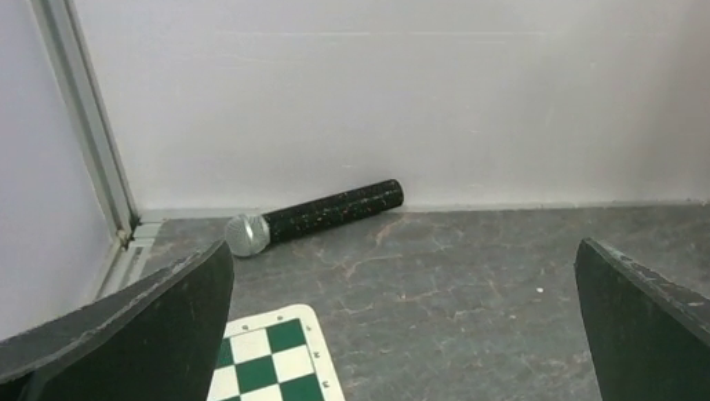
point 195,47 compared to point 138,357, nearer: point 138,357
true distance point 370,201 to point 138,357: 67.6 cm
point 283,284 depth: 70.3 cm
